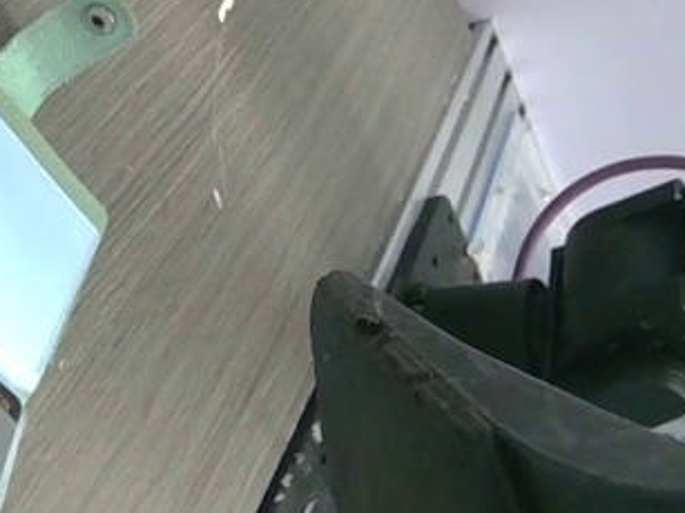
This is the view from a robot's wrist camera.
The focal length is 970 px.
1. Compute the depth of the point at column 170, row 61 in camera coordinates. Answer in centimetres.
Somewhere near 35.8 cm.
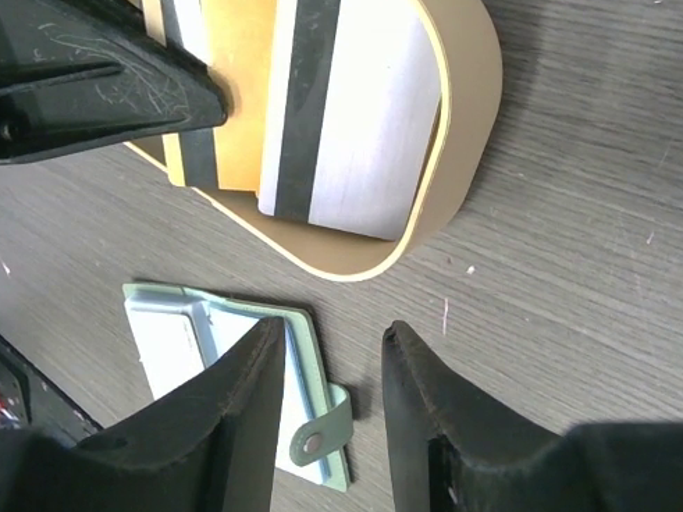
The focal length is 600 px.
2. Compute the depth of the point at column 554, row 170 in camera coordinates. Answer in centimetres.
Somewhere near 18.8 cm.
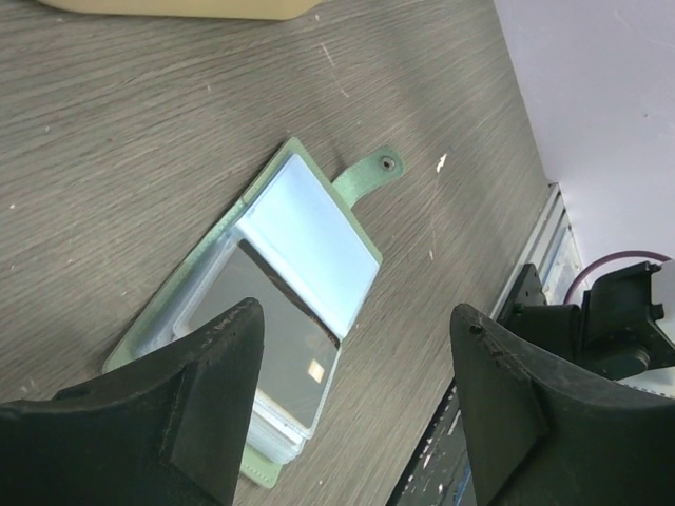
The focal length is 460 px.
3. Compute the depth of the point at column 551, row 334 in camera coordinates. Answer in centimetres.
Somewhere near 41.5 cm.
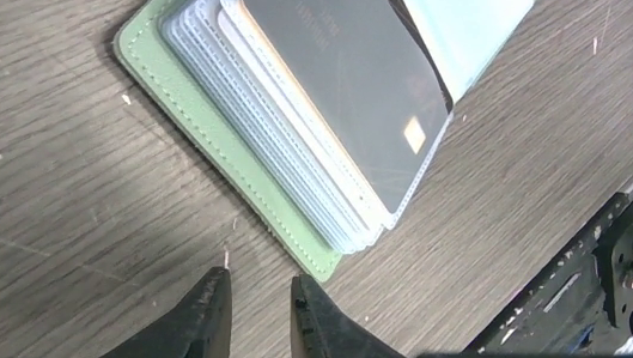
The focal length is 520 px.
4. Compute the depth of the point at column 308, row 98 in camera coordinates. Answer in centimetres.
Somewhere near 14.6 cm.
